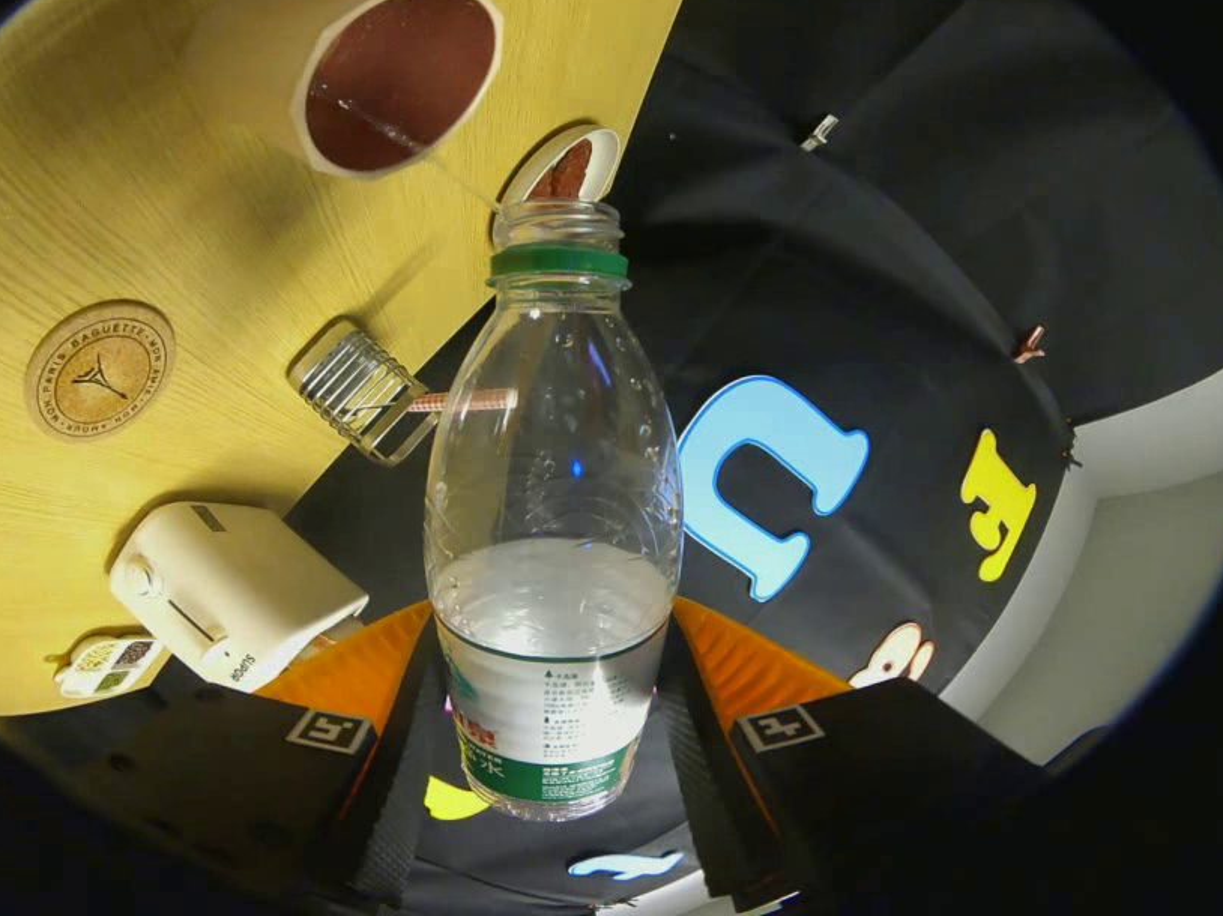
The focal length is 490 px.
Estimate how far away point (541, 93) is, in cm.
35.7
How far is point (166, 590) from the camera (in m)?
0.229
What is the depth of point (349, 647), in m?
0.103
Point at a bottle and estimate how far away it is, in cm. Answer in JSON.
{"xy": [553, 512], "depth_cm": 9.5}
